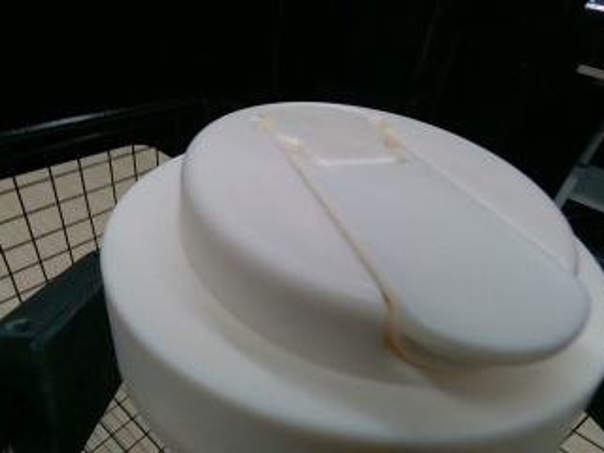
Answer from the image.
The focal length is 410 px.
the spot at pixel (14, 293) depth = 0.296 m
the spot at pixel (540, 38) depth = 1.225 m
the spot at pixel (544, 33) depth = 1.213 m
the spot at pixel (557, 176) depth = 1.593 m
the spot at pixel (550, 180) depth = 1.610 m
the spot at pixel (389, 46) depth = 1.343 m
